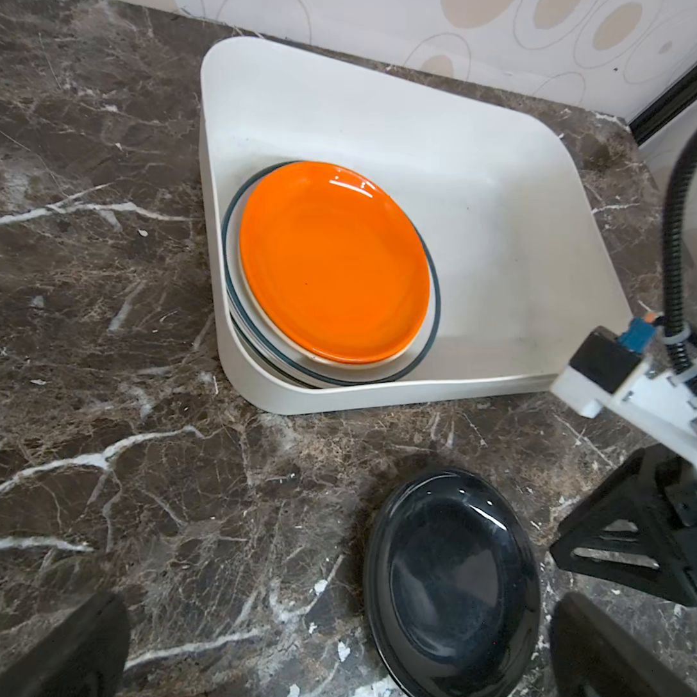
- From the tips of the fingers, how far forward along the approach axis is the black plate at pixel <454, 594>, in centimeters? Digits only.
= 15.6
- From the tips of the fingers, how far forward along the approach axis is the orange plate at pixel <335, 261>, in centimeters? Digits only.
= 25.9
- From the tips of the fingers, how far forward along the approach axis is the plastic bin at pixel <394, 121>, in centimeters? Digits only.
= 40.2
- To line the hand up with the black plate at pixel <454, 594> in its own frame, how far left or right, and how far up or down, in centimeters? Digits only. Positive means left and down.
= [-9.0, 19.5]
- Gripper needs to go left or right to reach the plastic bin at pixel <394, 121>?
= right
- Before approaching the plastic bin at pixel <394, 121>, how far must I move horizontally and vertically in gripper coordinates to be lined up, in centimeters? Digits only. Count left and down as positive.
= [-5.8, -10.3]
